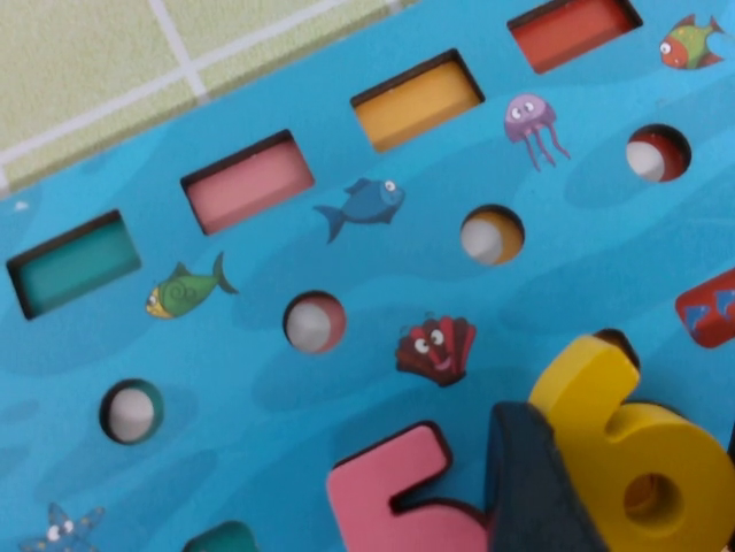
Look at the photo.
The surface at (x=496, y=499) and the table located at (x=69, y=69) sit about fourteen centimetres from each other.
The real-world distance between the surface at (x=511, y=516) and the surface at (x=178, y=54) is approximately fourteen centimetres.
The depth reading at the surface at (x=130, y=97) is seventeen centimetres.
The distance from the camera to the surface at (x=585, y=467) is twelve centimetres.
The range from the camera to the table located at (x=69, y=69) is seventeen centimetres.
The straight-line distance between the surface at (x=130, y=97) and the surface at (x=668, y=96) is twelve centimetres.
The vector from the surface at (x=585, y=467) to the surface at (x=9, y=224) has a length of thirteen centimetres.
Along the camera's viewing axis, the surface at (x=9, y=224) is fifteen centimetres out.
